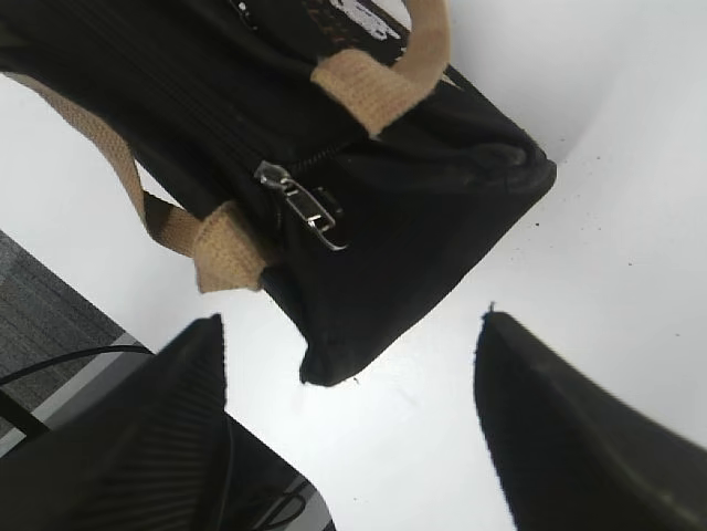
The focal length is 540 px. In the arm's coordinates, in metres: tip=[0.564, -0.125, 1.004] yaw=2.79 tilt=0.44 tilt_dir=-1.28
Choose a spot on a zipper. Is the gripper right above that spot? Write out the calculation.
Zipper: at (299, 204)
Where the gripper would land: (440, 259)
Gap right in the image ≈ -0.030 m
Gap up in the image ≈ 0.035 m
Image right, in the arm's axes = (cos(yaw), sin(yaw)) = (cos(2.79), sin(2.79)) = (-0.939, 0.344)
Image up, in the arm's axes = (-sin(yaw), cos(yaw)) = (-0.344, -0.939)
Move = gap right × image right + gap up × image up = -0.030 × (-0.939, 0.344) + 0.035 × (-0.344, -0.939) = (0.016, -0.043) m
Target = tip + move = (0.564, -0.125) + (0.016, -0.043) = (0.580, -0.168) m
Distance to move = √(0.016² + (-0.043)²) = 0.046 m
Lined up (within 0.02 m)? 0.046 ≥ 0.02, so no
